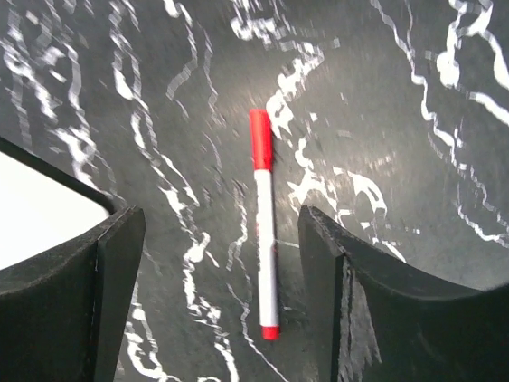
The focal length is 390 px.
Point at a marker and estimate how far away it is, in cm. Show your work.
Position in the image: (259, 117)
Endpoints: (259, 109), (271, 340)
Size in pixels = √((271 - 259)² + (340 - 109)²) = 231 px
True size ≈ 14.1 cm
Depth = focal length · true size / size in pixels = 390 · 14.1 / 231 = 23.8 cm
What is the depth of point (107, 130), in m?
0.30
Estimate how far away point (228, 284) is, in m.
0.25
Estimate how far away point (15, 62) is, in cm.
33.6
